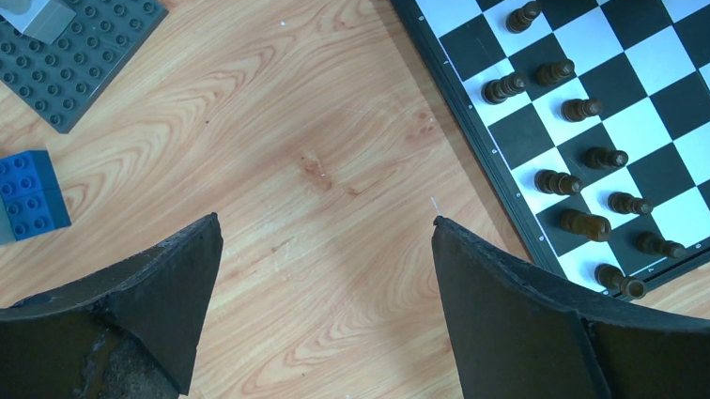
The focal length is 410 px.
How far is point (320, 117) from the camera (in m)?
0.312
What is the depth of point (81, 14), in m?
0.308
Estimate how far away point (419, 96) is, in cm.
30.7
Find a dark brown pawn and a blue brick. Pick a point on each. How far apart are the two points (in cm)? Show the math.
Dark brown pawn: at (609, 276), depth: about 27.6 cm
Blue brick: at (37, 211), depth: about 30.6 cm
Offset in the image plane: about 41.7 cm
Depth offset = 30.6 - 27.6 = 3.0 cm
Total distance = sqrt(offset in the image plane^2 + depth offset^2) = sqrt(41.7^2 + 3.0^2) = 41.8 cm
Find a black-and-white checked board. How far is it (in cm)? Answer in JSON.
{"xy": [631, 19], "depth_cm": 27.6}
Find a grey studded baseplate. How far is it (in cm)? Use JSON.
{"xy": [58, 74], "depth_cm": 31.1}
